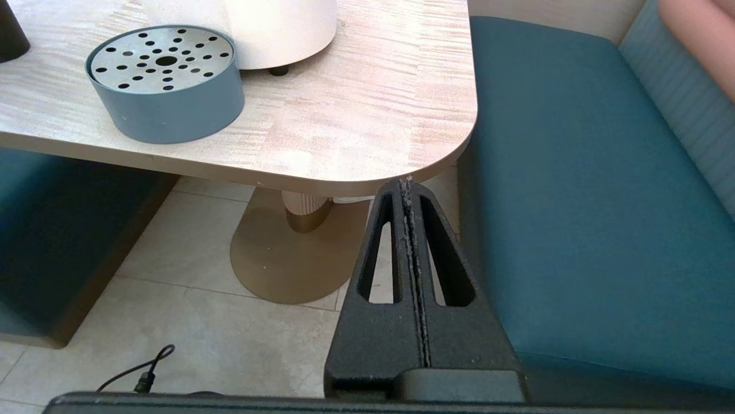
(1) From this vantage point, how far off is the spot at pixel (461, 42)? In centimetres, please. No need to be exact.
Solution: 47 centimetres
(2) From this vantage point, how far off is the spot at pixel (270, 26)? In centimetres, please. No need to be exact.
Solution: 35 centimetres
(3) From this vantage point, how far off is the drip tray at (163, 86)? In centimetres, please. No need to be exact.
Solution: 29 centimetres
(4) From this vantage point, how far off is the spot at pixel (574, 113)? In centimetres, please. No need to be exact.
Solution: 88 centimetres
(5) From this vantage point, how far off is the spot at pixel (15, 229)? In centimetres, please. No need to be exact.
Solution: 68 centimetres
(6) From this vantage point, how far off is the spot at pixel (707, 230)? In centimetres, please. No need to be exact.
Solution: 68 centimetres
